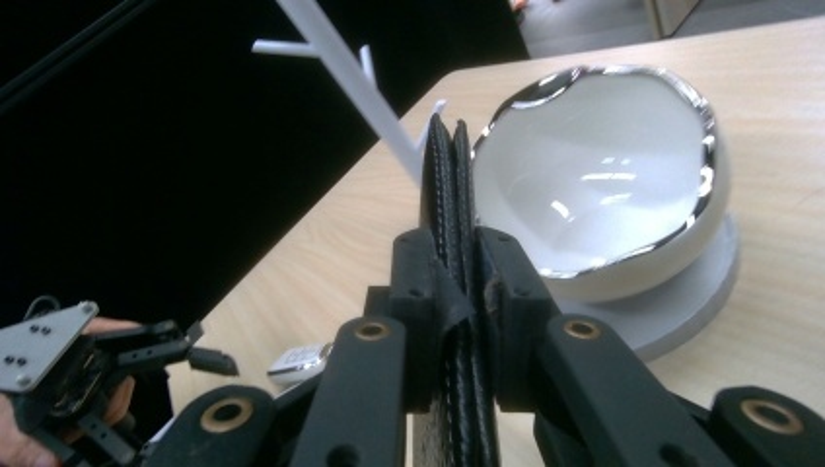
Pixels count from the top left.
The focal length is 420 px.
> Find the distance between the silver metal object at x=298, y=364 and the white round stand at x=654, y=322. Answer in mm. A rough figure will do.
262 millimetres
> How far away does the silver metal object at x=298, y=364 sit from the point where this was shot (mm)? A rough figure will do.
348 millimetres
